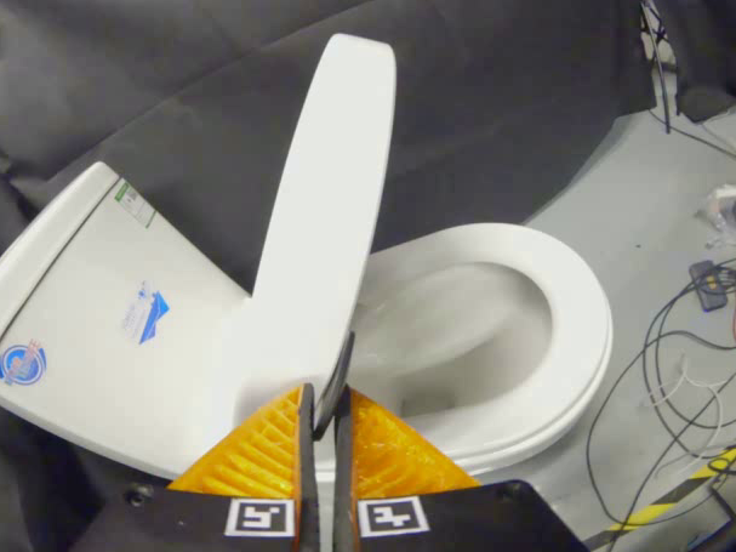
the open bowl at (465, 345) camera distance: 52.0 cm
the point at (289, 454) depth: 9.9 cm
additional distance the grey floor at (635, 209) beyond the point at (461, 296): 31.3 cm
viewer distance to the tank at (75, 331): 30.0 cm
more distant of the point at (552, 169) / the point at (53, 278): The point at (552, 169)
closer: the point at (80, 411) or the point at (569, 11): The point at (80, 411)
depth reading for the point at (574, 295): 34.7 cm
